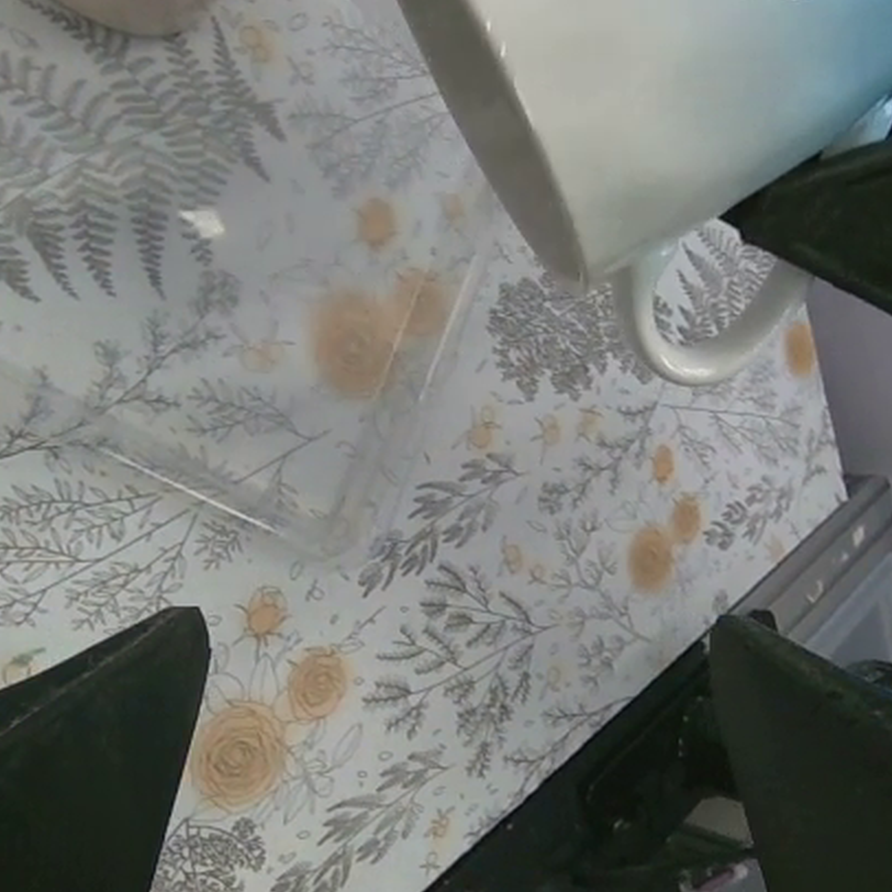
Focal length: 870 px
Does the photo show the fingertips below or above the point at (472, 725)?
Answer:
The fingertips appear above the point at (472, 725) in the photo.
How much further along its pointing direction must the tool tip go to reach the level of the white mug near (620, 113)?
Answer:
That'd be 61 millimetres.
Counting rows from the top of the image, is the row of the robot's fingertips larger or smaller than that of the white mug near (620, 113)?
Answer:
The row number is larger for the robot's fingertips.
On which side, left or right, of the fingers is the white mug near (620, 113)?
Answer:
Hmm, right.
